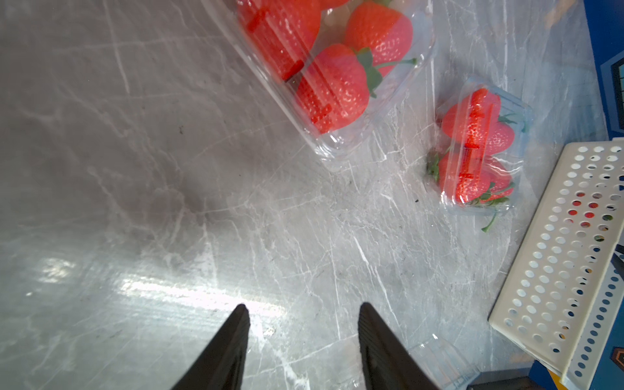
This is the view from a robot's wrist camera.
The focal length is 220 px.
Operator: Could you estimate how far pixel (262, 201) is from the camera? Answer in a sentence.
Robot: The photo places pixel (262, 201) at a depth of 0.138 metres.
Operator: How far does pixel (133, 254) lie from the point of view of this shot? Answer in a sentence.
Robot: Looking through the camera, pixel (133, 254) is about 0.111 metres away.
Operator: Find the real distance, not the image one, between pixel (505, 325) and pixel (494, 29). Answer in a sentence.
Robot: The vector from pixel (505, 325) to pixel (494, 29) has a length of 0.364 metres.
